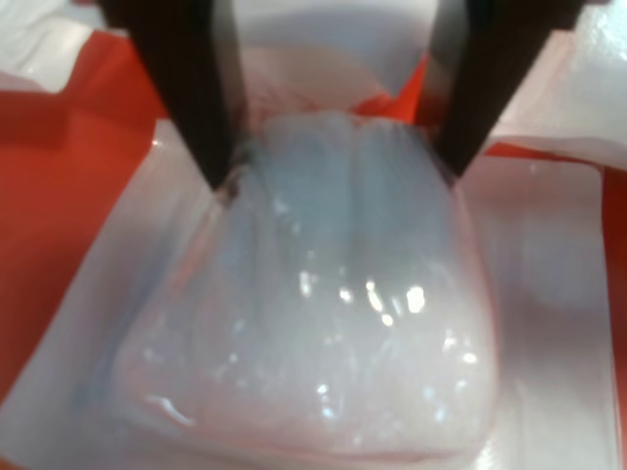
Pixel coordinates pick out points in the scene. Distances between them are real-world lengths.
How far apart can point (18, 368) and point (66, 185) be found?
0.04 metres

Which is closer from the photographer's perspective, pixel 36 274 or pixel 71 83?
pixel 36 274

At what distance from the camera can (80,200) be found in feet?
0.39

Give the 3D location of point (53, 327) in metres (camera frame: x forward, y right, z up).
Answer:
(0.105, -0.046, -0.017)

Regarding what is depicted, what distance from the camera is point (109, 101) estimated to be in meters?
0.13

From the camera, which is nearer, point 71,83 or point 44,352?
point 44,352

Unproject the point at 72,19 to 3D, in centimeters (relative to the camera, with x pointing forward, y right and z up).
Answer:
(13.9, -5.6, 4.9)

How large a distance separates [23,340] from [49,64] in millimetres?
62

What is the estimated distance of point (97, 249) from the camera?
11.4 centimetres

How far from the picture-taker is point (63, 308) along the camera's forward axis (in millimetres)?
108

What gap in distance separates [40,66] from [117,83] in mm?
16

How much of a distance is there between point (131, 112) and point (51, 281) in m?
0.04

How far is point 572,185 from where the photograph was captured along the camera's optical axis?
12.2 cm

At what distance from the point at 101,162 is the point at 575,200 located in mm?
96

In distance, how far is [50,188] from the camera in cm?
12.0

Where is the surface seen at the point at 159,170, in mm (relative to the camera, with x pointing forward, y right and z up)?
(124, -32, 12)

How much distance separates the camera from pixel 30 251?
11.3 centimetres

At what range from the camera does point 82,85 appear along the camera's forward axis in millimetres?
136

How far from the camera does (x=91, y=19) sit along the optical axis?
0.471 feet

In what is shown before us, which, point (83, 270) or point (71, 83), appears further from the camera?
point (71, 83)
